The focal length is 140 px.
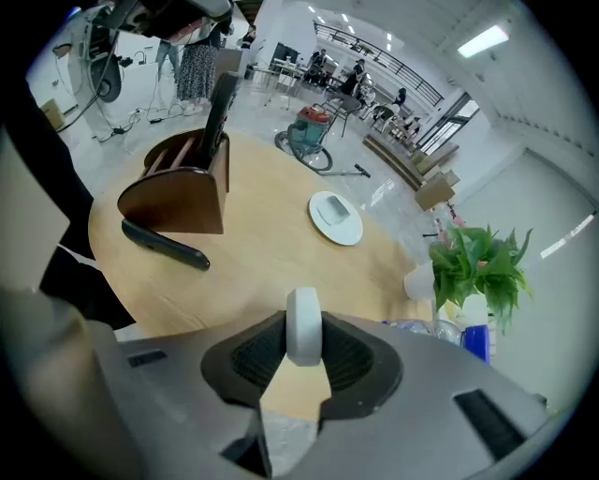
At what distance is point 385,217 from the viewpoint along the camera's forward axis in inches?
54.44

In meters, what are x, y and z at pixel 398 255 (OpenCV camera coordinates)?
(0.295, 0.046, 0.382)

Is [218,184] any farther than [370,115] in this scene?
No

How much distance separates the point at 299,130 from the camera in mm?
1079

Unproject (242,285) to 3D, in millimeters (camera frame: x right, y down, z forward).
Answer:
(-86, 66, 192)

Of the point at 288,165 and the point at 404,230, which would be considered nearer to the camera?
the point at 288,165

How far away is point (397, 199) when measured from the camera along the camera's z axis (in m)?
1.798

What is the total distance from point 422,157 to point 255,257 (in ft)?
17.596

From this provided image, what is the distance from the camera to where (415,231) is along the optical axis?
160.7 cm

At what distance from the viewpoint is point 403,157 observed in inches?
120.32

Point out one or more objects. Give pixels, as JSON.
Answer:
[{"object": "white remote", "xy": [303, 315]}]

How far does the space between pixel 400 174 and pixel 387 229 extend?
2.225 m

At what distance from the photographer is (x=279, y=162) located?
1.153ft

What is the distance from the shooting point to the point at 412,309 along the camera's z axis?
1.028 ft

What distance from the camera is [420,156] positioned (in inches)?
124.41

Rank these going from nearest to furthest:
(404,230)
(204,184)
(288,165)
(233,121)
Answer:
(204,184) → (288,165) → (233,121) → (404,230)

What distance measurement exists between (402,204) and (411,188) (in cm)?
123.7

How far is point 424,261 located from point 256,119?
2.669 m
